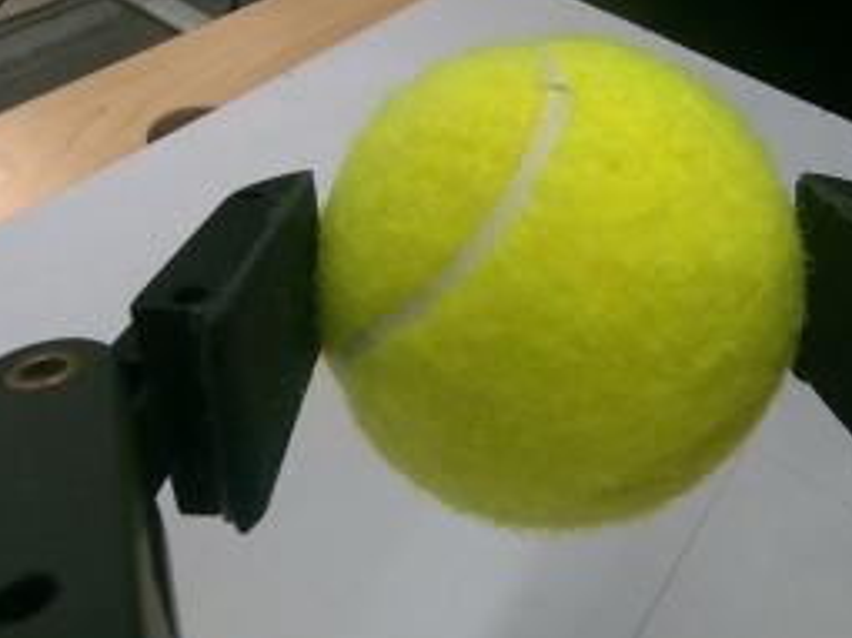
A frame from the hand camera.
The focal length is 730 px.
gripper opening for the tennis ball (centimeters):
6.6
